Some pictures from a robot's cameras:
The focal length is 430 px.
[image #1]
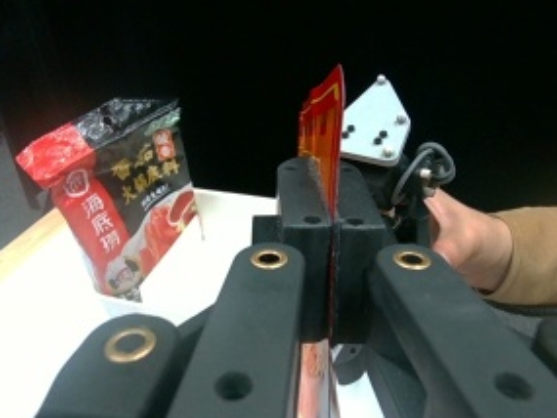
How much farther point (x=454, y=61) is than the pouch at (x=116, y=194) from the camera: 34.6 cm.
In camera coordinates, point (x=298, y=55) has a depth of 85.4 cm.
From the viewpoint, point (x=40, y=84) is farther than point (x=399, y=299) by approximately 123.7 cm.
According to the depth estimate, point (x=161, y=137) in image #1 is 41.8 cm from the camera.
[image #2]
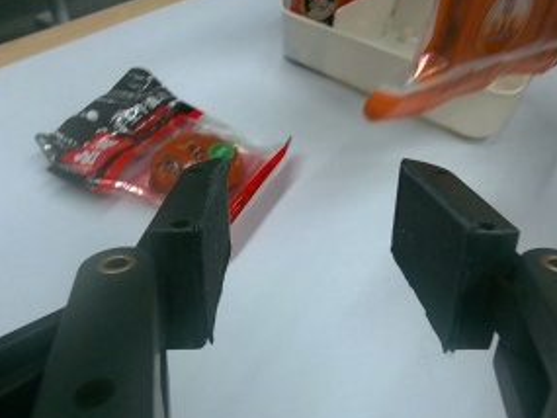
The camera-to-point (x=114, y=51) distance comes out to 40.3 cm.
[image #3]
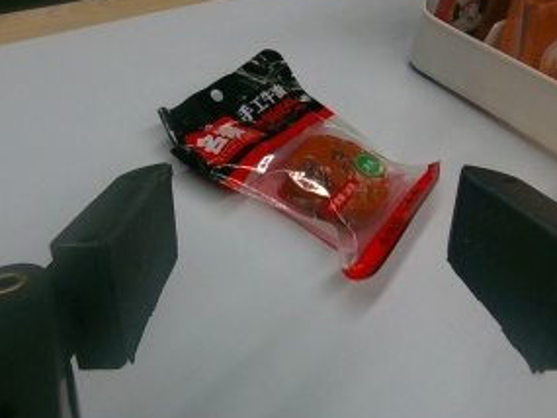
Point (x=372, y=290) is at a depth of 21.5 cm.
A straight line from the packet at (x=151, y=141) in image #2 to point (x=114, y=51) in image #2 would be 16.3 cm long.
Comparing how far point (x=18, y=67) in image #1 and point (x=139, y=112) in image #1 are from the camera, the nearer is point (x=139, y=112) in image #1.
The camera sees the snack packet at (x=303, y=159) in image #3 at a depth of 24.0 cm.
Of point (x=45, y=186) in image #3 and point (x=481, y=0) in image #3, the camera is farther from point (x=481, y=0) in image #3.
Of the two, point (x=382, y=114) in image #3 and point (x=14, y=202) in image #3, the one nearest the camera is point (x=14, y=202) in image #3.
